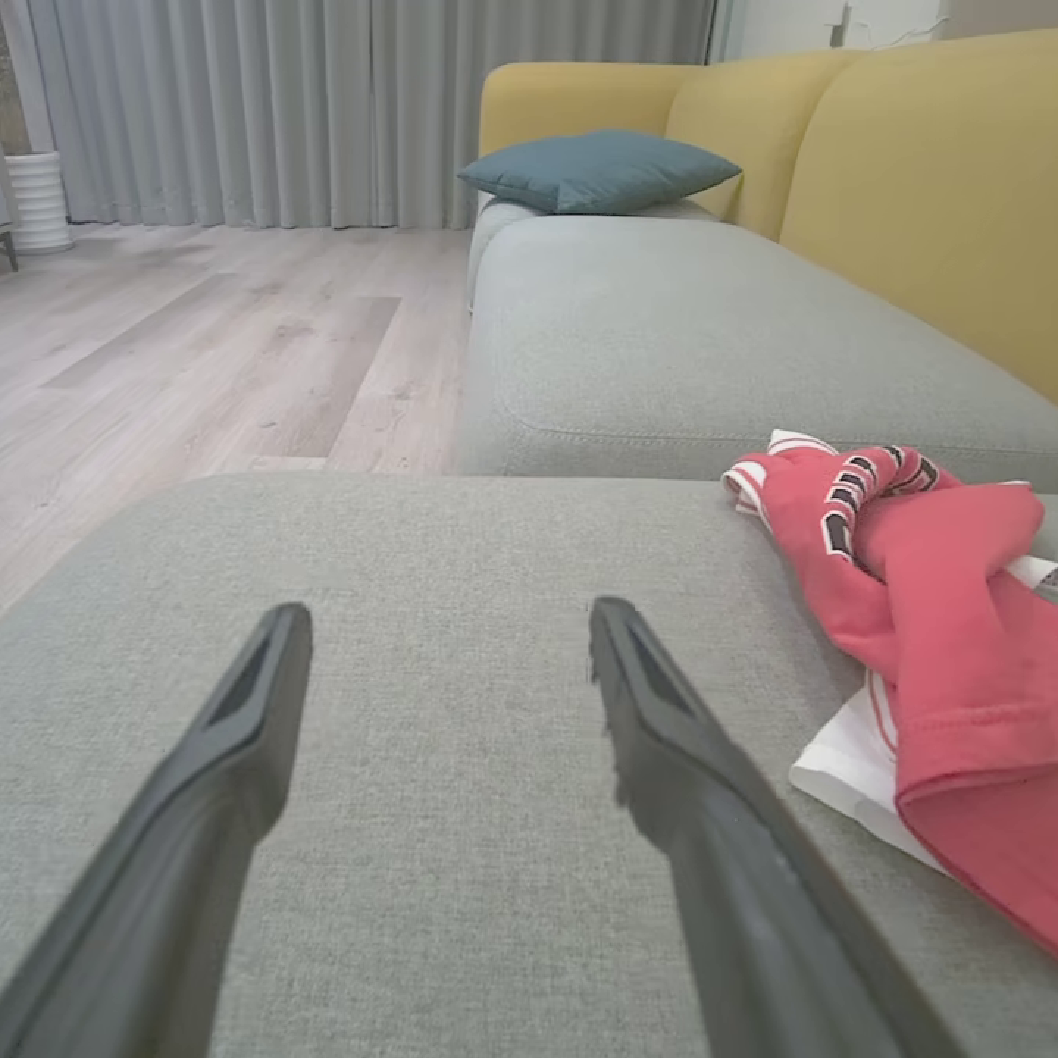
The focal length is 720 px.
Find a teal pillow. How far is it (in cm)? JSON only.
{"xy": [613, 171], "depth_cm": 151.6}
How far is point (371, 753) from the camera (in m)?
0.251
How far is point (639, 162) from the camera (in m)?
1.545
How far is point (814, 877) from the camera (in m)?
0.063
